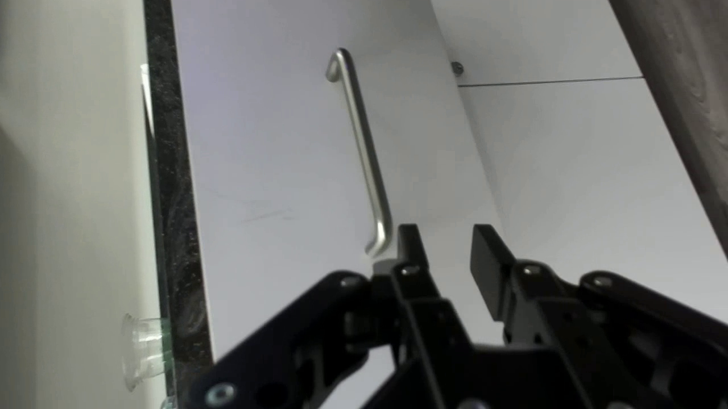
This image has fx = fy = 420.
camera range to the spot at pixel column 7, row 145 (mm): 990
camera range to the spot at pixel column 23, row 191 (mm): 963
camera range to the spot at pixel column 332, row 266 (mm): 406
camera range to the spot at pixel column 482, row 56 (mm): 639
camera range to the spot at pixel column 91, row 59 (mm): 1133
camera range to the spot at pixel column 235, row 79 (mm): 446
